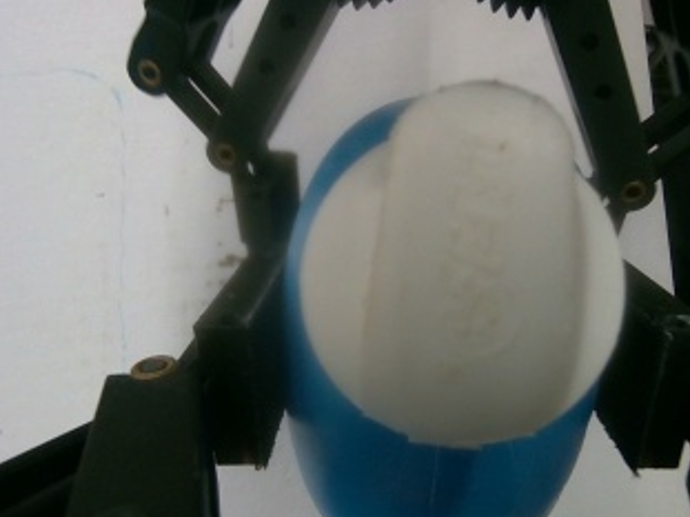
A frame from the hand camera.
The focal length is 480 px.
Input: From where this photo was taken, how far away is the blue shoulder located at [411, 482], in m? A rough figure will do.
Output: 0.08 m
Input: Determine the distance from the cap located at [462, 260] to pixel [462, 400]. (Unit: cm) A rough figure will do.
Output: 2 cm
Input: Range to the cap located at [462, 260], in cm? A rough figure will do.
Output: 6 cm
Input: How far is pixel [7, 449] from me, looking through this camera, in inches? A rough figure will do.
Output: 11 in
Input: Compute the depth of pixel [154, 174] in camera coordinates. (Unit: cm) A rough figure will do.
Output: 28 cm
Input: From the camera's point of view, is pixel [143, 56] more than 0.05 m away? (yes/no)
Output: yes
